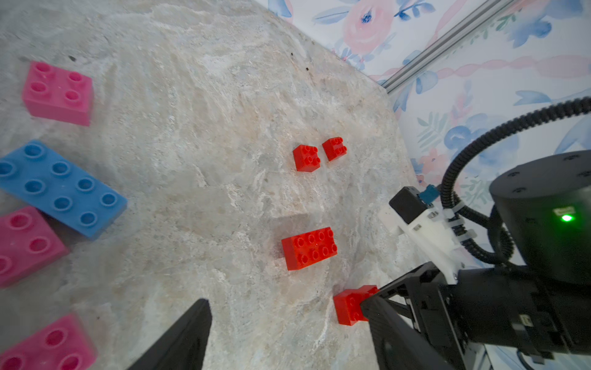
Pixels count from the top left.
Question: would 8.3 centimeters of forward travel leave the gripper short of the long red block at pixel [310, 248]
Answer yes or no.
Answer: yes

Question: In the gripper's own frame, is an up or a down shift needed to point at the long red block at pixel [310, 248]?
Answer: down

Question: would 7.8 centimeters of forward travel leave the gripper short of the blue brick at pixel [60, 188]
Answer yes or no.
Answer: no

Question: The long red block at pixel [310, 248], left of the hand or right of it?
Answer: right

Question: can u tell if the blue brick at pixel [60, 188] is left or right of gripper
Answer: left

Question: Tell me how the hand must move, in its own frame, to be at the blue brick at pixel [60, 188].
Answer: 15.2 centimeters left, then 2.6 centimeters up, then 5.9 centimeters forward

